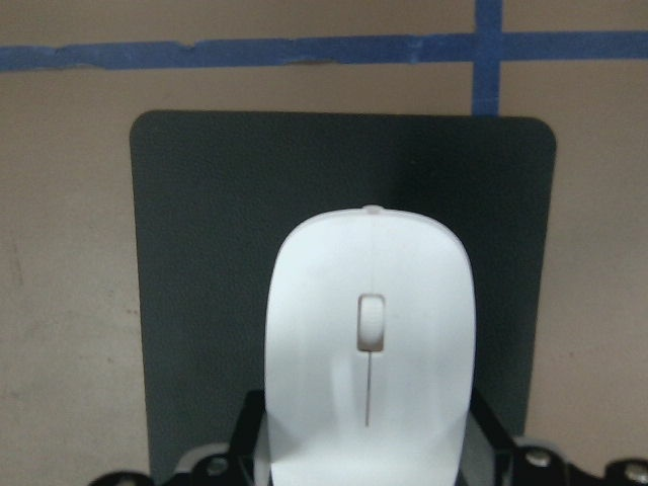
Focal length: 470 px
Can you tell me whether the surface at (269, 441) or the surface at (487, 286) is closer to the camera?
The surface at (269, 441)
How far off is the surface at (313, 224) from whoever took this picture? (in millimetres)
Approx. 129 mm
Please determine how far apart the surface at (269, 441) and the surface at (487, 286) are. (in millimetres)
Approx. 102 mm
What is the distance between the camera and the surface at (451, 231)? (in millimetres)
Approx. 182 mm
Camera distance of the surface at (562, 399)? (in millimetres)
Approx. 193 mm
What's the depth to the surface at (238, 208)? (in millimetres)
Approx. 186 mm
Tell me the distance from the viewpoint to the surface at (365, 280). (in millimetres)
Approx. 129 mm
